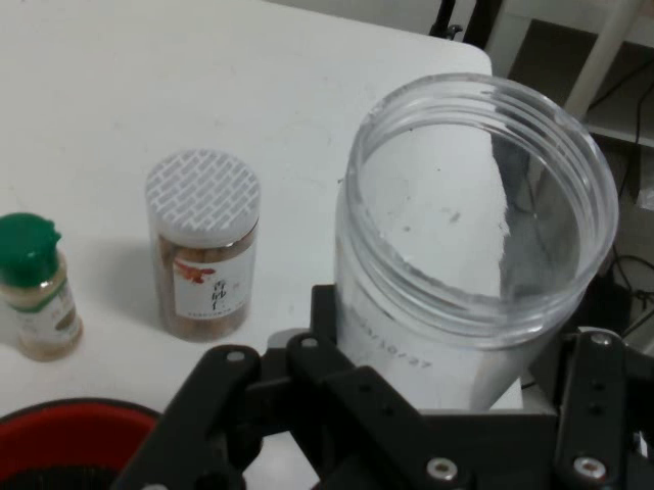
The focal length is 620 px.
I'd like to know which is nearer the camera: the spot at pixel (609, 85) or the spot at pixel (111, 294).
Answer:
The spot at pixel (111, 294).
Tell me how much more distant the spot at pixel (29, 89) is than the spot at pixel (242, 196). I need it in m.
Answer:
0.206 m.
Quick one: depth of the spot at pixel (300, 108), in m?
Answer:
0.592 m.
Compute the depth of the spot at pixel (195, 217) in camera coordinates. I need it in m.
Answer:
0.333 m.
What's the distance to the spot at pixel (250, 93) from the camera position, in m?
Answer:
0.595 m.
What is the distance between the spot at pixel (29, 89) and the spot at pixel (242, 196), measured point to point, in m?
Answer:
0.319 m.
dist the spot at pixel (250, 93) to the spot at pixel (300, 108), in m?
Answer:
0.051 m.
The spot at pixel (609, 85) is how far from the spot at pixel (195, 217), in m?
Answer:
1.068 m.
